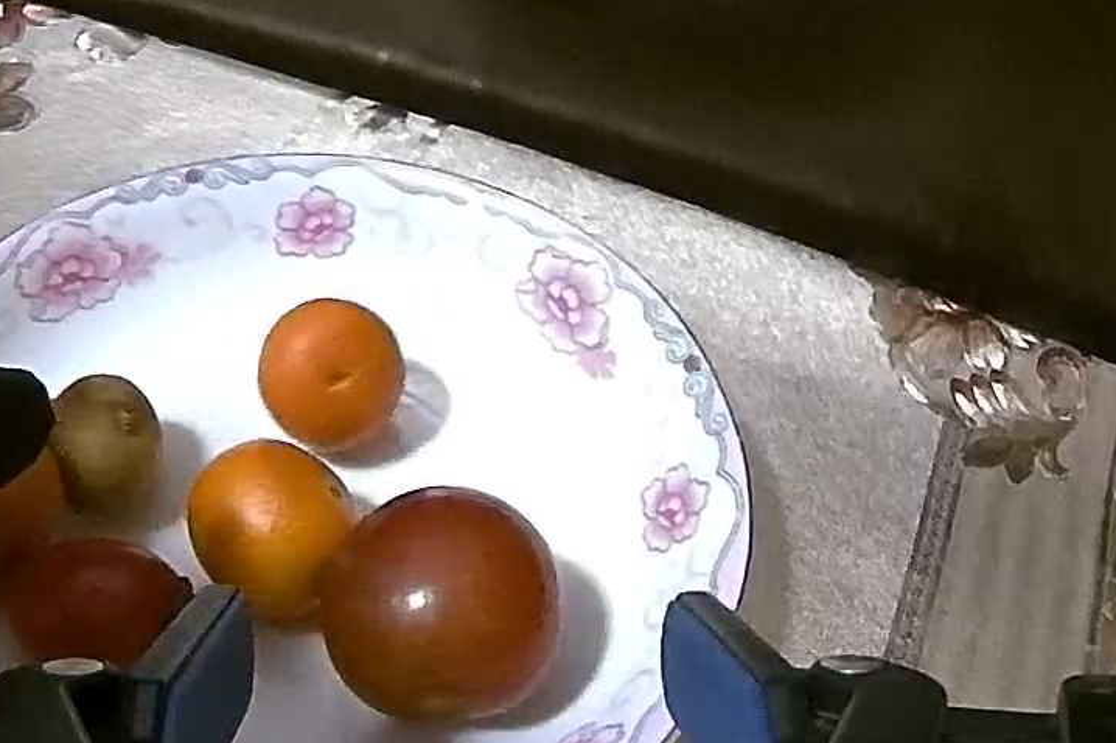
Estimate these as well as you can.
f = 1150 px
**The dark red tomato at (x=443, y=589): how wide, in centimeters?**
4.1 cm

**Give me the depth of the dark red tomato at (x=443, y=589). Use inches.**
7.2 in

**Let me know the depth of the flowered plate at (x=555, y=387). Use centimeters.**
25.0 cm

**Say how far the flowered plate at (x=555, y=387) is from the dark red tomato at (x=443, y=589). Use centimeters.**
7.7 cm

